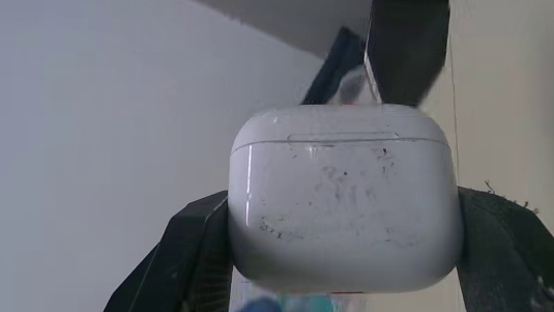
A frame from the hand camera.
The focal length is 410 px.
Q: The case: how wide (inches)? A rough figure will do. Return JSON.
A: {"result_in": 2}
